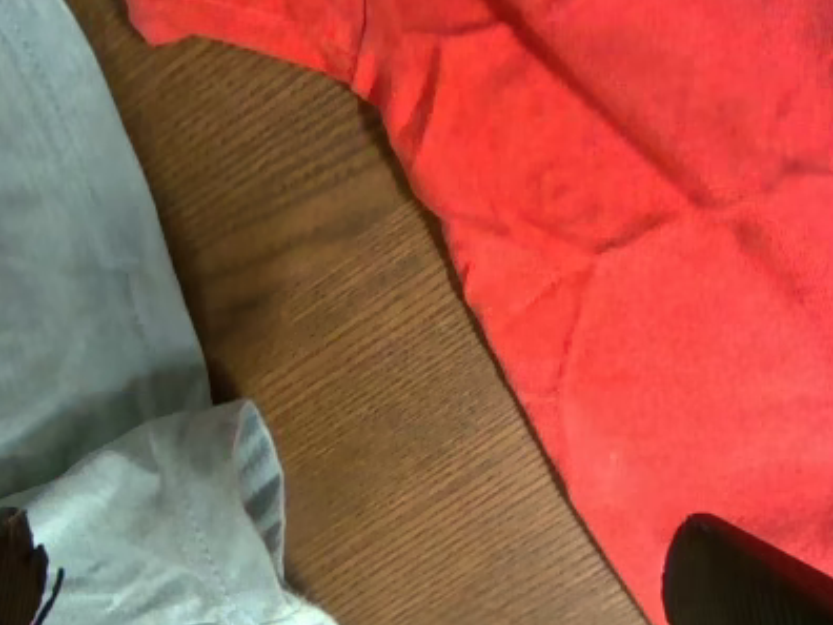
Please find the distance between the cloth at pixel (705, 106) and the gripper's fingertips. Tell me briefly.

That's about 14.5 centimetres.

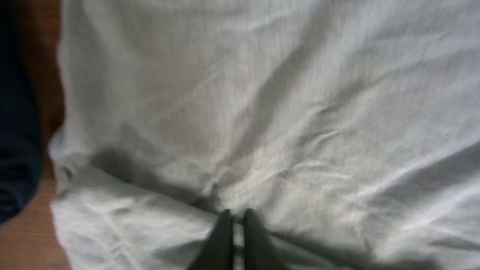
Please find the distance between the cloth at pixel (286, 108) and the gripper's fingertips. Tell me briefly.

That's about 5.2 centimetres.

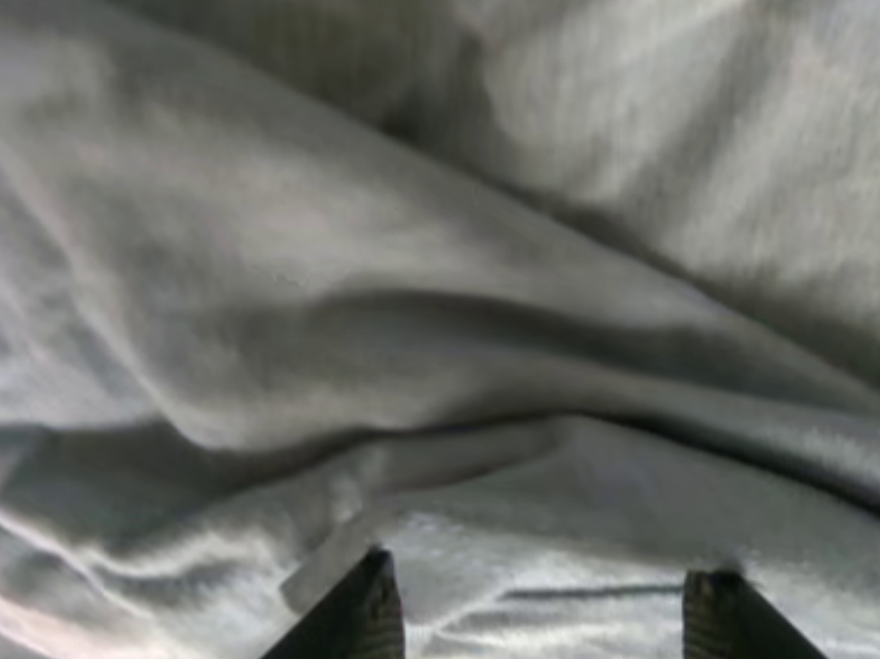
Please find the distance between the cloth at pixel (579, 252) and the gripper's fingertips. Tell me briefly.

That's about 4.3 centimetres.

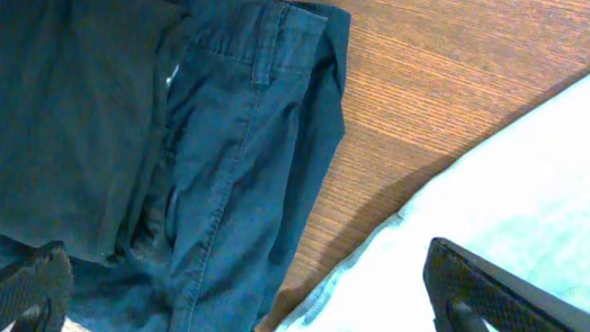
Please find the distance between the cloth at pixel (516, 203) and the gripper's fingertips. Tell me briefly.

That's about 22.5 centimetres.

